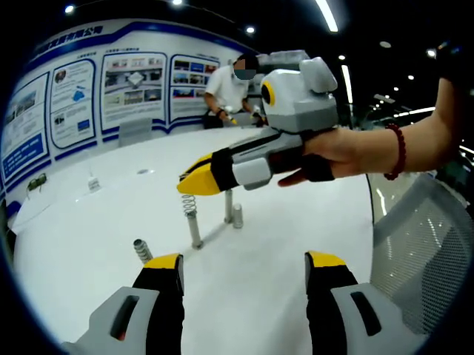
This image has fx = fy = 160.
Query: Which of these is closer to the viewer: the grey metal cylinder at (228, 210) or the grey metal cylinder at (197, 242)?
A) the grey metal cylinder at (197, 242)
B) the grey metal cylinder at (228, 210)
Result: A
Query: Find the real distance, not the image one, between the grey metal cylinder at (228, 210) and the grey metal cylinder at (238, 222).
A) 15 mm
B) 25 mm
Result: B
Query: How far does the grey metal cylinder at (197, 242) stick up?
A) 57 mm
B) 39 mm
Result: A
